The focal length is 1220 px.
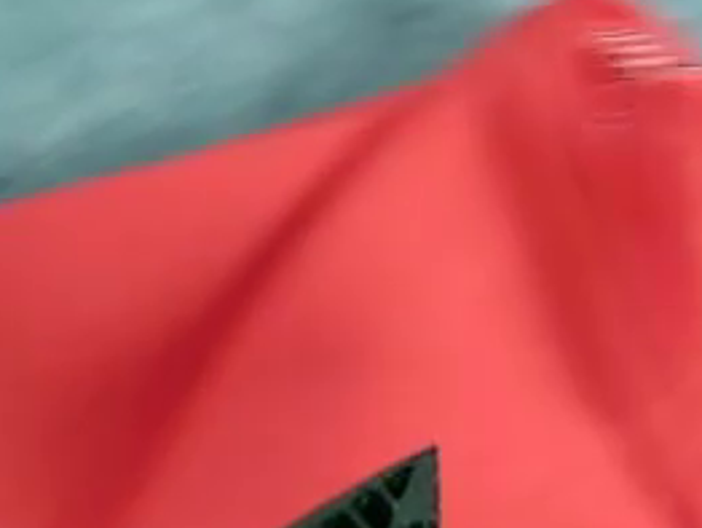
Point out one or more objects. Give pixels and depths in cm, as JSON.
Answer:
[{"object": "red shirt", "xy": [320, 360], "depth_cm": 19.8}]

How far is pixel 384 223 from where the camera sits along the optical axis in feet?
0.659

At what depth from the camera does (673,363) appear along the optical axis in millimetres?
196

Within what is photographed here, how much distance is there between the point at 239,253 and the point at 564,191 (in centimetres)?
5.5

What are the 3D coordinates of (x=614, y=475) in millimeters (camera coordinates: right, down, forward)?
(44, 35, 197)

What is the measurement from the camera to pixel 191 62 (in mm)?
216

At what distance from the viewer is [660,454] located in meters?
0.196

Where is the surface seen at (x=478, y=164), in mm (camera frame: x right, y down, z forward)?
(21, -17, 203)

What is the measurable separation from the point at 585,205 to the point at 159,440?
0.079 meters

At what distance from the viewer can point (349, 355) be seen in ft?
0.652

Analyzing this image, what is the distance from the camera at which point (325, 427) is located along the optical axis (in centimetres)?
19.7

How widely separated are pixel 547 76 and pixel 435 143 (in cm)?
2.2

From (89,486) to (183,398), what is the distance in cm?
2.0

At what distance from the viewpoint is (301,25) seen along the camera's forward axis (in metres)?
0.217

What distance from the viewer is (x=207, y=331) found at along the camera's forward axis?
0.664 feet
